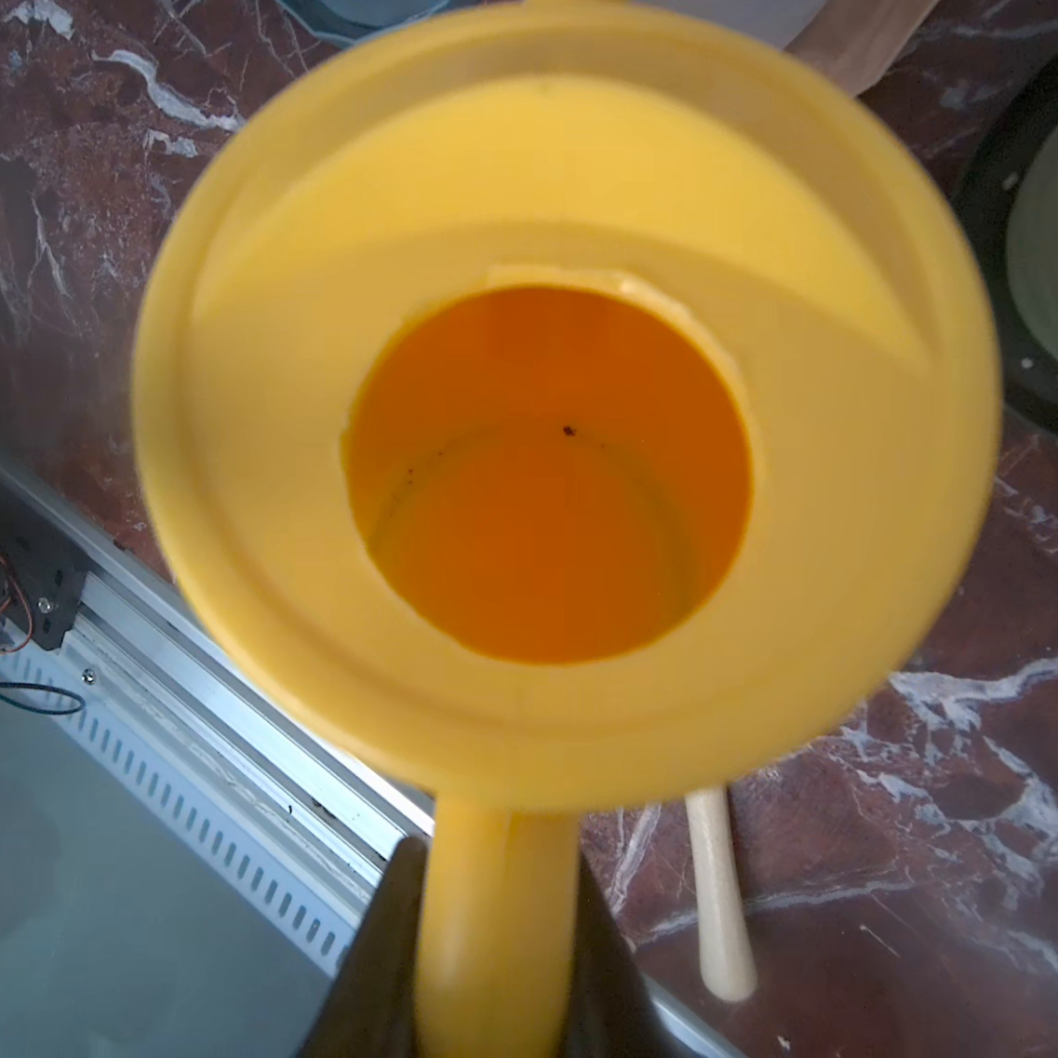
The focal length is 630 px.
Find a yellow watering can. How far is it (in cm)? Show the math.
Position in the image: (718, 354)
Endpoints: (199, 182), (815, 734)
Span in the image = √((815 - 199)² + (734 - 182)²) = 827 px
True span ≈ 8.5 cm
Depth = focal length × true span / span in the image = 630 × 8.5 / 827 = 6.5 cm
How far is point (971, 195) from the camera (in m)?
0.21
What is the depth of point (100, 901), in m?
0.44
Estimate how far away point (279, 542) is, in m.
0.06
